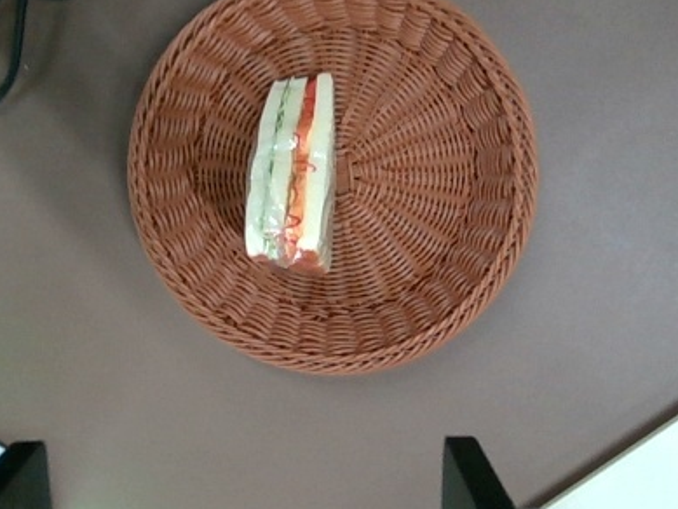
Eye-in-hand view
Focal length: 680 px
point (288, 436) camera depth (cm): 59
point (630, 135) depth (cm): 52
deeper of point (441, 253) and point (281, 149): point (441, 253)
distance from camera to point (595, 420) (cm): 57
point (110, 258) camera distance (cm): 57
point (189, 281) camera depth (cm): 51
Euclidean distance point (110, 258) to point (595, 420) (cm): 43
